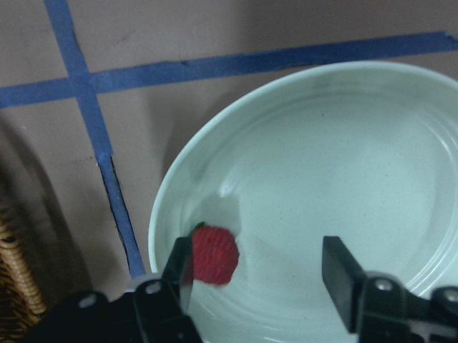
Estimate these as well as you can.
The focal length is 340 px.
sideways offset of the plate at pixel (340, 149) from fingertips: 4.3 centimetres to the right
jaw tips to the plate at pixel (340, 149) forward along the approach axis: 2.6 centimetres
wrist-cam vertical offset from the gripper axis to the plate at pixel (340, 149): 4.5 centimetres up
